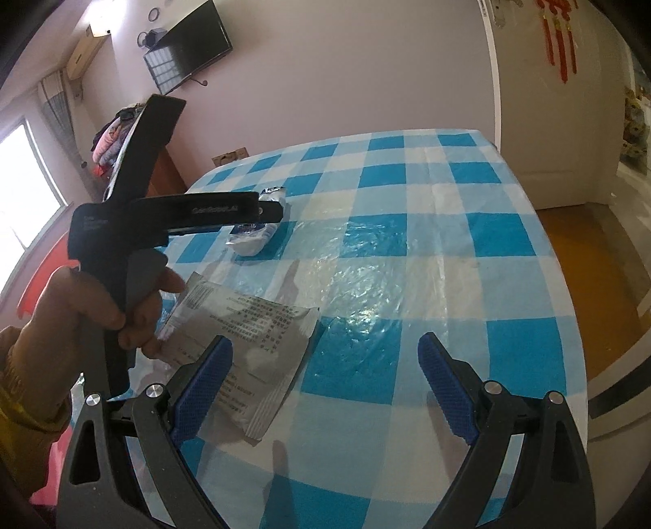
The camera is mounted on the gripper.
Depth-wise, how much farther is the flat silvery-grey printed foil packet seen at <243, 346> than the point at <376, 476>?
about 5.9 cm
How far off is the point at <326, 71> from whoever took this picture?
about 102.7 cm
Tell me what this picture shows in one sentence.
A hand holds a black gripper with two blue-padded fingers over a table with a blue and white checked cover, with a printed packet and another small item on it and a wall-mounted TV in the background.
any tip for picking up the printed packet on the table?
Pinch it gently by a raised edge or corner, since it lies nearly flat and looks crinkly.
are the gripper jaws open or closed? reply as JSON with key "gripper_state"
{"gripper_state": "open"}
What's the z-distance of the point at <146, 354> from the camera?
about 15.0 cm
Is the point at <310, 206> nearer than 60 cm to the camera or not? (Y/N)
Y
